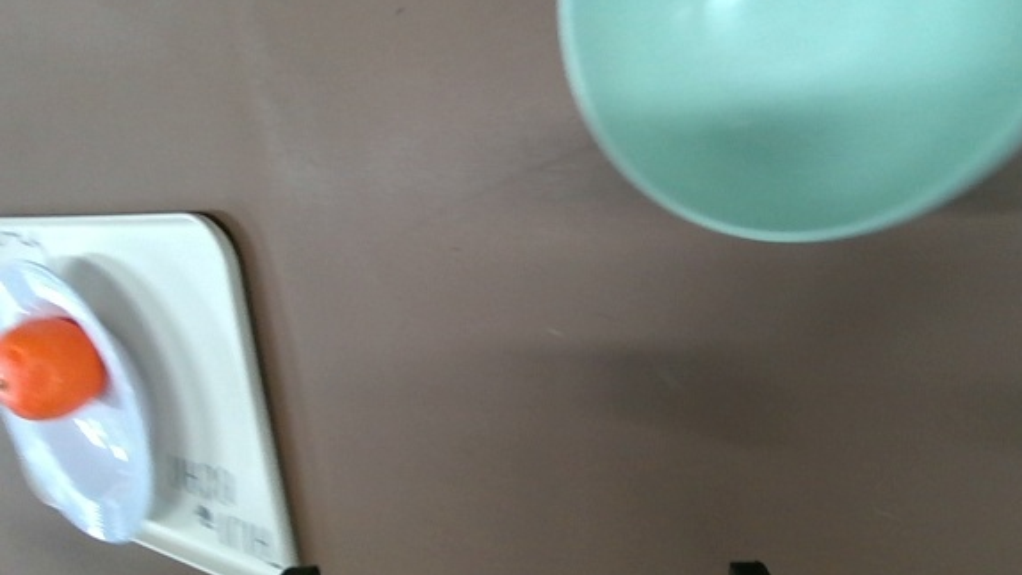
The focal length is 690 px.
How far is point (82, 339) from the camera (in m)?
0.503
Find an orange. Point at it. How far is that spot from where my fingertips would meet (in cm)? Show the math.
Where the fingertips would meet: pixel (528, 574), depth: about 16.4 cm
Orange: pixel (54, 372), depth: about 48.3 cm
Ahead = object depth - fingertip depth = 48.3 - 16.4 = 31.9 cm
Right of the fingertips: about -35.7 cm
Down from the fingertips: about -2.5 cm
Total distance = sqrt(ahead^2 + right^2 + down^2) = sqrt(31.9^2 + (-35.7)^2 + (-2.5)^2) = 47.9 cm
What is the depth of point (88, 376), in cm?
50.2
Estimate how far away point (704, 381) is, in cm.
28.5
